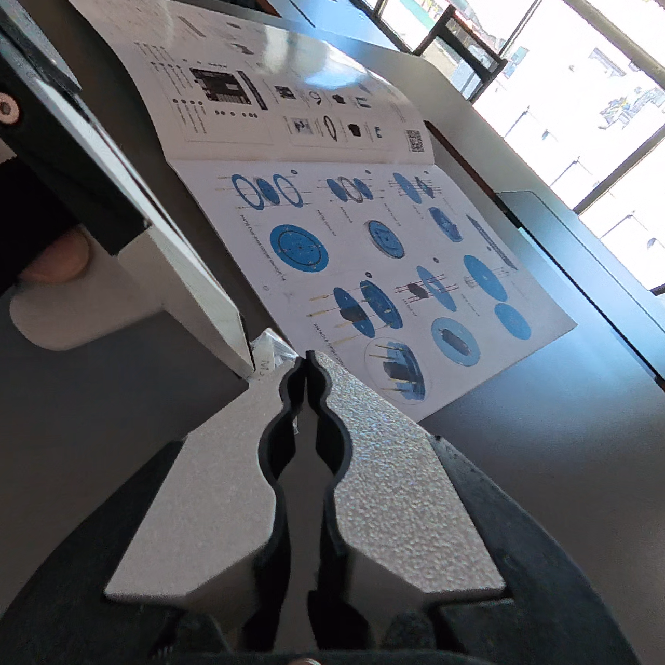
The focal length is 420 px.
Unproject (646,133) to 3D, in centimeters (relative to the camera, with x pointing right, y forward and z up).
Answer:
(196.3, 297.8, 119.8)

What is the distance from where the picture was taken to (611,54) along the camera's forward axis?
3.037 m

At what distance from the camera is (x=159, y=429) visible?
16.0cm

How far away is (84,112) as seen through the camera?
15.1 cm

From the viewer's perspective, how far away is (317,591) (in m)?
0.146

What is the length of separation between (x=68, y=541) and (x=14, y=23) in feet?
0.410

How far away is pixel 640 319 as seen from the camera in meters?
0.473

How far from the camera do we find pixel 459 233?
1.288 feet

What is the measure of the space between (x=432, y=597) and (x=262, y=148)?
31.4 cm

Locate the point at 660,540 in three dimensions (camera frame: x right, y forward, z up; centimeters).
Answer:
(20.9, 26.1, -13.5)

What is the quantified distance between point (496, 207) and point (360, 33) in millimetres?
2117

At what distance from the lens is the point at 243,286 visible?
23.1 centimetres

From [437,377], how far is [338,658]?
0.729ft

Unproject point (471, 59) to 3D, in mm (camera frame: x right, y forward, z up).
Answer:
(626, 2187, 1214)

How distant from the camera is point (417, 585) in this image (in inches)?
2.38

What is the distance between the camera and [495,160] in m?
0.565
